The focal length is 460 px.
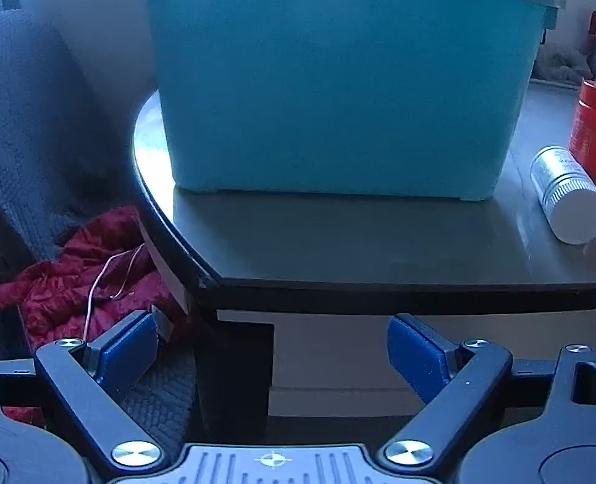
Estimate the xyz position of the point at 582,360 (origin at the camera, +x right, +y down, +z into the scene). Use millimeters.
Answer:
(61, 27, 85)

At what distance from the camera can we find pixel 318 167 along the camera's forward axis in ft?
1.142

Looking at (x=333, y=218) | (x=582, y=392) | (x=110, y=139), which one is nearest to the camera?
(x=582, y=392)

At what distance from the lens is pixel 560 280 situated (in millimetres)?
278

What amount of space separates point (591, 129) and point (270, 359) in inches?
13.70

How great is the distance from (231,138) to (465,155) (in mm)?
180

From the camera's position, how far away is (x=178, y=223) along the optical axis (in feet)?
1.061

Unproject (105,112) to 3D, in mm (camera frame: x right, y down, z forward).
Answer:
(-477, -319, 1058)

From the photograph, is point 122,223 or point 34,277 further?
point 122,223

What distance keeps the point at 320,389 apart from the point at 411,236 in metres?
0.151

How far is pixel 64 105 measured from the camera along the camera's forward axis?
86.6cm

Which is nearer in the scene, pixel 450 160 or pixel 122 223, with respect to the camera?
pixel 450 160

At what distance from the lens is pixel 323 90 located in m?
0.310

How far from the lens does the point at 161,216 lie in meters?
0.336

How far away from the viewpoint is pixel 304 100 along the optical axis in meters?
0.315

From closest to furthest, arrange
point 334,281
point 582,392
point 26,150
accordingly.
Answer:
point 582,392 → point 334,281 → point 26,150

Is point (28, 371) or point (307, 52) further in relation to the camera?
point (307, 52)

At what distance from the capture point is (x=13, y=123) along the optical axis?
728mm

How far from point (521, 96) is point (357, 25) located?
14.3 centimetres

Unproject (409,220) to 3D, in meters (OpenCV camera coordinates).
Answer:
(0.083, -0.016, 0.340)

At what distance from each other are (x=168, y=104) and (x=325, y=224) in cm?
14.4

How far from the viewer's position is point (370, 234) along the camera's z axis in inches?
12.66
